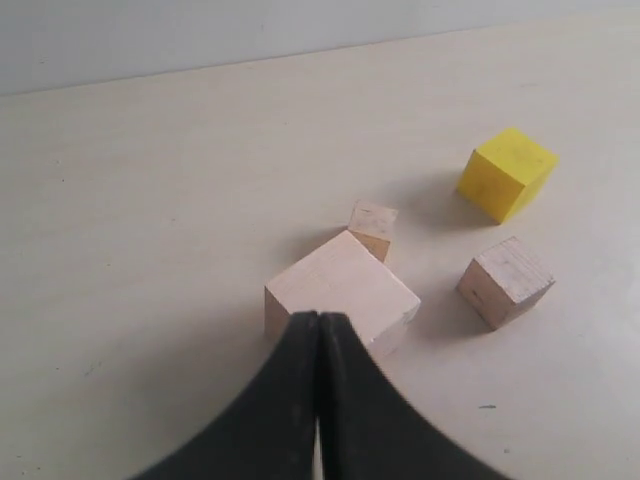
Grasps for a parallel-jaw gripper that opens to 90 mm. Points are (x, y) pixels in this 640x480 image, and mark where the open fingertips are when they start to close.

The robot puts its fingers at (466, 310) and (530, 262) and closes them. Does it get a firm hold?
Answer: Yes

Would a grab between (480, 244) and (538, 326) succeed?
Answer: Yes

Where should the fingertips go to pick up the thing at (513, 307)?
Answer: [[451, 273], [550, 312]]

